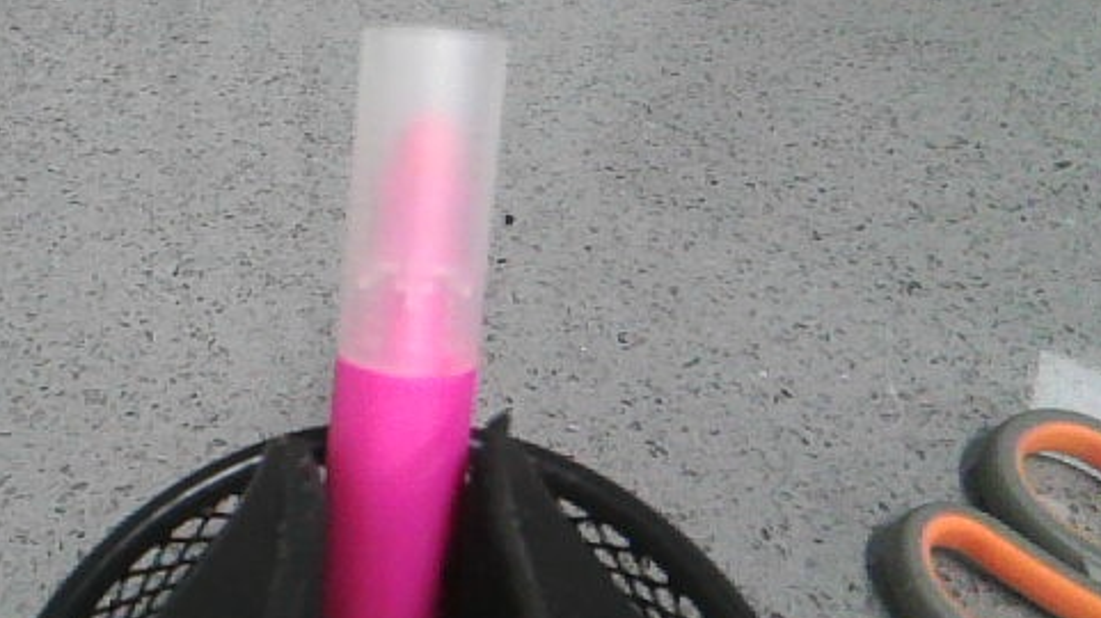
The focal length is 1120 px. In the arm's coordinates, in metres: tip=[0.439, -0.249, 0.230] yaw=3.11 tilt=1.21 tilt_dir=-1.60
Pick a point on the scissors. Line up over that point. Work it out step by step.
Scissors: pixel (1060, 568)
Where the gripper would land: (393, 524)
Offset right in the picture: about 0.141 m
Offset up in the picture: about 0.061 m, after correcting for the viewing angle (in raw pixels, the point is below the landing spot)
Picture right, in the arm's axes = (cos(yaw), sin(yaw)) = (cos(3.11), sin(3.11)) = (-1.000, 0.032)
Picture up, in the arm's axes = (-sin(yaw), cos(yaw)) = (-0.032, -1.000)
Move = offset right * picture right + offset up * picture up = 0.141 * (-1.000, 0.032) + 0.061 * (-0.032, -1.000) = (-0.143, -0.056) m
Goal = tip + move = (0.439, -0.249) + (-0.143, -0.056) = (0.296, -0.305) m
Length of the move = sqrt((-0.143)^2 + (-0.056)^2) = 0.154 m
Already lined up (within 0.02 m)? 0.154 >= 0.02, so no
